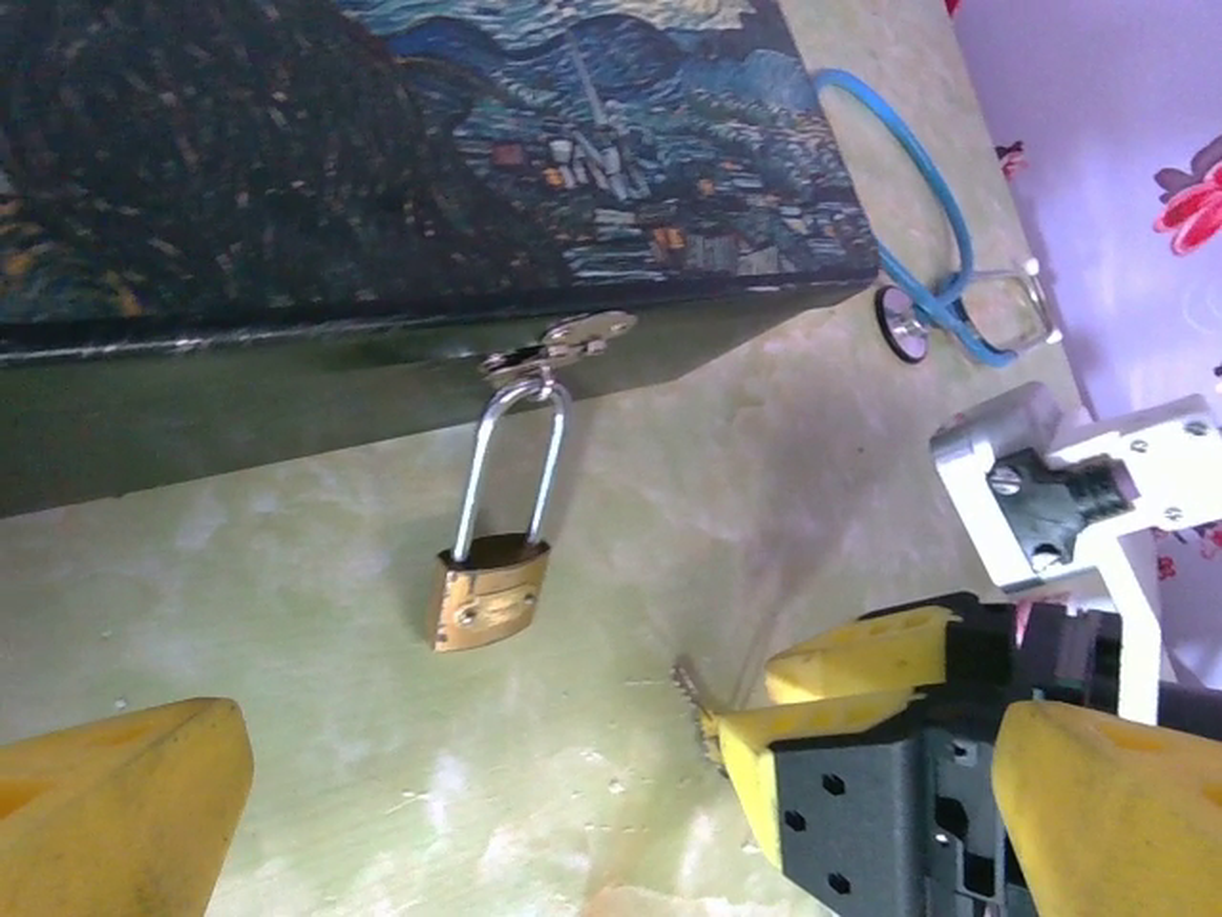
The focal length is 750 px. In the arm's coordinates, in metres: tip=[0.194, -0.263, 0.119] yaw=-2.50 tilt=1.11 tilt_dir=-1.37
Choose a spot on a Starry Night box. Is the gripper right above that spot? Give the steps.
Starry Night box: at (281, 211)
Where the gripper would land: (319, 735)
Error right in the image ≈ -0.049 m
Error up in the image ≈ 0.063 m
Image right, in the arm's axes = (cos(yaw), sin(yaw)) = (cos(-2.50), sin(-2.50)) = (-0.801, -0.598)
Image up, in the arm's axes = (-sin(yaw), cos(yaw)) = (0.598, -0.801)
Move = error right × image right + error up × image up = -0.049 × (-0.801, -0.598) + 0.063 × (0.598, -0.801) = (0.077, -0.021) m
New position = tip + move = (0.194, -0.263) + (0.077, -0.021) = (0.271, -0.284) m
Distance to move = √(0.077² + (-0.021)²) = 0.080 m
Lined up (within 0.02 m)? 0.080 ≥ 0.02, so no
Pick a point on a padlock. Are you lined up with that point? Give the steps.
Padlock: at (489, 577)
Where the gripper would land: (319, 735)
Error right in the image ≈ 0.026 m
Error up in the image ≈ 0.036 m
Image right, in the arm's axes = (cos(yaw), sin(yaw)) = (cos(-2.50), sin(-2.50)) = (-0.801, -0.598)
Image up, in the arm's axes = (-sin(yaw), cos(yaw)) = (0.598, -0.801)
Move = error right × image right + error up × image up = 0.026 × (-0.801, -0.598) + 0.036 × (0.598, -0.801) = (0.001, -0.044) m
New position = tip + move = (0.194, -0.263) + (0.001, -0.044) = (0.195, -0.307) m
Distance to move = √(0.001² + (-0.044)²) = 0.044 m
Lined up (within 0.02 m)? 0.044 ≥ 0.02, so no
